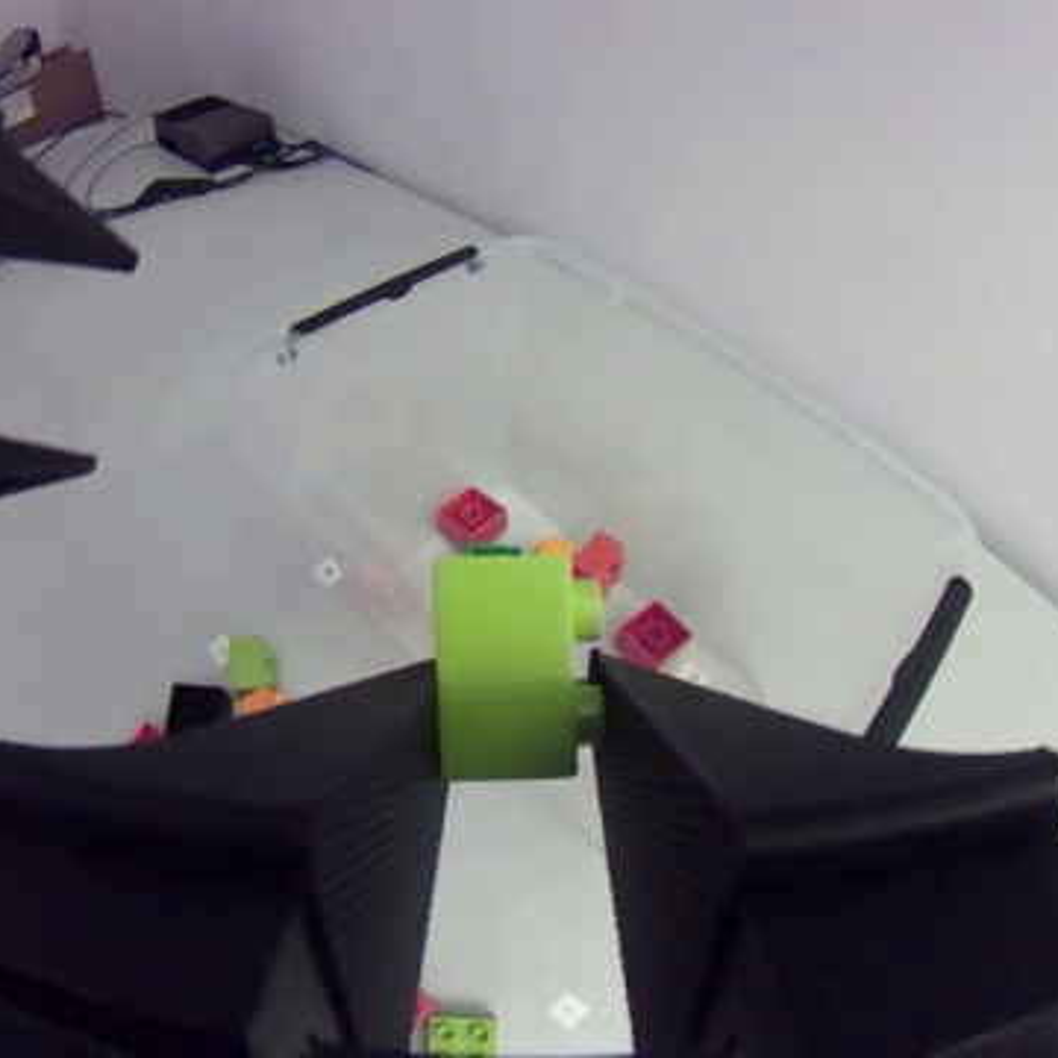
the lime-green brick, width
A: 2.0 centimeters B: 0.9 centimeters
A
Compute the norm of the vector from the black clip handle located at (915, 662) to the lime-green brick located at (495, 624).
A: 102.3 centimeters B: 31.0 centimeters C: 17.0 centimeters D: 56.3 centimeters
C
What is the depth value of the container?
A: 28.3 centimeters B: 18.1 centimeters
A
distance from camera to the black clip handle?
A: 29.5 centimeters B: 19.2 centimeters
B
